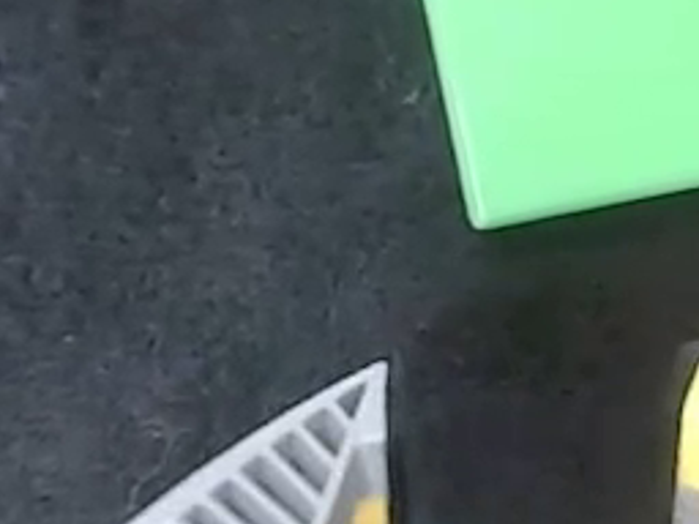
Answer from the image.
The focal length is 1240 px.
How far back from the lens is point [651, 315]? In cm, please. 13 cm
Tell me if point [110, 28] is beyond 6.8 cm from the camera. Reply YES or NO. YES
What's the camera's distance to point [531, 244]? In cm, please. 13 cm
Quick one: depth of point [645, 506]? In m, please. 0.14 m
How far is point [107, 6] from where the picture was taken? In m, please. 0.13 m
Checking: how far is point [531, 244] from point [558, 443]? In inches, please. 1 in
